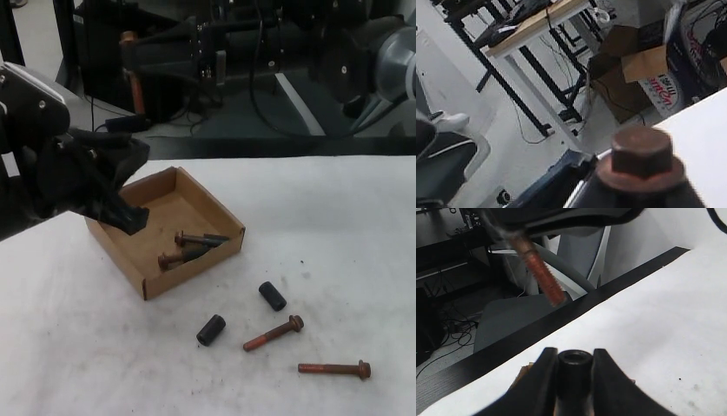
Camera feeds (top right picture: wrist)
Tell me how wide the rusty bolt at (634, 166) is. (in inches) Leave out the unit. 0.7
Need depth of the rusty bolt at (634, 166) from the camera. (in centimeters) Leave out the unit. 10.5
